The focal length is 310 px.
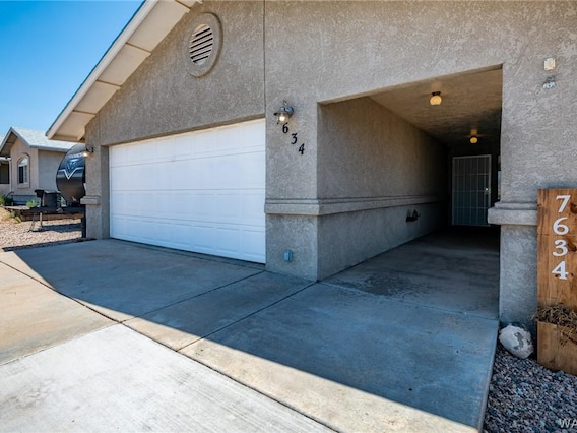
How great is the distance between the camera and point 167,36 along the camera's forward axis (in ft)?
23.1

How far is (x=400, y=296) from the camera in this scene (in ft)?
13.8

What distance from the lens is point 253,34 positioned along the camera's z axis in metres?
5.46

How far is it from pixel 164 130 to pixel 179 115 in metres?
0.64

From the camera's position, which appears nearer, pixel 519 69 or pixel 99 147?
pixel 519 69

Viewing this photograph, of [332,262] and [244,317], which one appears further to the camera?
[332,262]

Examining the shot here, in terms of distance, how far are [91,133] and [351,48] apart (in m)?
8.14

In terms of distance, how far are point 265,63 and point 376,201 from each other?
3.46 metres

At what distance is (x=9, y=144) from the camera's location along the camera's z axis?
68.3 ft

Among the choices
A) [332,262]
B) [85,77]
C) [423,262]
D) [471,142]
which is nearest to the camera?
[332,262]

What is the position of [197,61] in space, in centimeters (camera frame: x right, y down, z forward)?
(-187, -320, 644)

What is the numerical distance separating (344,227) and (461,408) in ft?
12.2

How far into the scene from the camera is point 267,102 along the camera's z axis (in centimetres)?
531

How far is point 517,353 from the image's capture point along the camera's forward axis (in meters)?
2.78

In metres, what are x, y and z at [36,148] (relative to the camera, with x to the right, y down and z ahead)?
(-14.59, -3.90, 18.16)

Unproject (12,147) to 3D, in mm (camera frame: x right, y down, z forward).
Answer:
(-18389, -4570, 20962)

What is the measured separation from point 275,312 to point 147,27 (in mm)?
6636

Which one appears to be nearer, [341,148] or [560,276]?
[560,276]

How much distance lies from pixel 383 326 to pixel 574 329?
5.11 ft

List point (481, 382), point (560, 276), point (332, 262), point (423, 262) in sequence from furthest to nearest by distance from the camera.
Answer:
point (423, 262) → point (332, 262) → point (560, 276) → point (481, 382)

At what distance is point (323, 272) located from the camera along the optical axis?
197 inches

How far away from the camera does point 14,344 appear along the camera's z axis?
2896mm

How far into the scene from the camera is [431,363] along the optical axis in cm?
254
